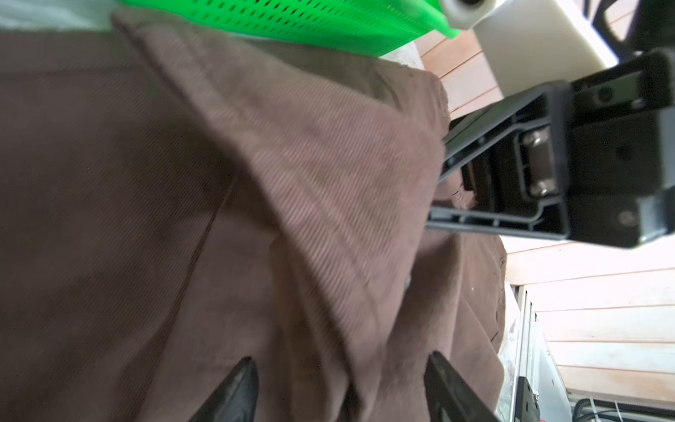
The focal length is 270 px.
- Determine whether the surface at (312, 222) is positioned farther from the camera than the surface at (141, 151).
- no
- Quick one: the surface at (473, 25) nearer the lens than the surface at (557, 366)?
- yes
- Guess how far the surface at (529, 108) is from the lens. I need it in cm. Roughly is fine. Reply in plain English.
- It's roughly 12 cm from the lens.
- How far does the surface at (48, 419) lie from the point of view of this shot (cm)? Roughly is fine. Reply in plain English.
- About 10 cm.
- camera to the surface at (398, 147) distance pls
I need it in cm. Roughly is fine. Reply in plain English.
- 11 cm.
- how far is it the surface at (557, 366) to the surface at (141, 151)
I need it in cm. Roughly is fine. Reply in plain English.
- Approximately 88 cm.
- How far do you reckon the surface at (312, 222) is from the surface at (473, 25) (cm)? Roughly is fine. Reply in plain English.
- Best guess: 14 cm.
